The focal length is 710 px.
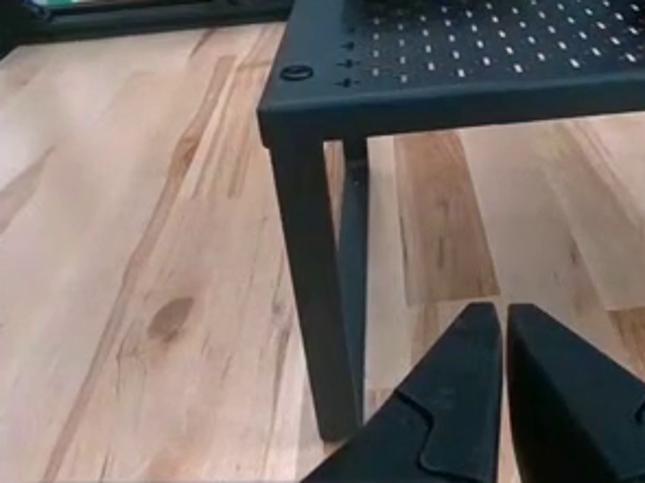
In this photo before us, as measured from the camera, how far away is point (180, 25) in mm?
748

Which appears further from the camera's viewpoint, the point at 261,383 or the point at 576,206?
the point at 576,206

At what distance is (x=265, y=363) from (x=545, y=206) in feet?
0.574

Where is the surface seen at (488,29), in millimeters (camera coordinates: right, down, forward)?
(54, -69, 224)

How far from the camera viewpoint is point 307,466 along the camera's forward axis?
267 millimetres

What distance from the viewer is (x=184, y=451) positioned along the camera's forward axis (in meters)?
0.285

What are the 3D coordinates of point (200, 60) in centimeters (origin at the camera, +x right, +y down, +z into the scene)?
(-10.7, -16.4, 66.1)

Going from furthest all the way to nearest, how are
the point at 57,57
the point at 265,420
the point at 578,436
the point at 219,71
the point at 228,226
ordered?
the point at 57,57, the point at 219,71, the point at 228,226, the point at 265,420, the point at 578,436

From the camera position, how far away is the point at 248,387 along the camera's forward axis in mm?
306

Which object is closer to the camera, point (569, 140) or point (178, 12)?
point (569, 140)

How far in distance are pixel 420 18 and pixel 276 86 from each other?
0.219ft

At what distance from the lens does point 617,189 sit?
383 mm

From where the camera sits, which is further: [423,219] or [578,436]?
[423,219]

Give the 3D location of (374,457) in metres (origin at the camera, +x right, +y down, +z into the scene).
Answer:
(0.005, 0.019, 0.063)

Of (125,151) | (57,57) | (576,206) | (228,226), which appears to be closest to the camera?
(576,206)

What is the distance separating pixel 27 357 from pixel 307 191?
0.650ft

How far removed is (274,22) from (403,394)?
2.280 ft

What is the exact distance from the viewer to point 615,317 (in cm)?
30.0

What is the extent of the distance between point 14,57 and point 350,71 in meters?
0.626

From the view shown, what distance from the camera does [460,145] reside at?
1.486 ft

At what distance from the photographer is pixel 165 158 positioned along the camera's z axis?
1.637 ft

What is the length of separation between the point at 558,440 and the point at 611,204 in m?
0.329

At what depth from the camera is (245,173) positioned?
0.464 m
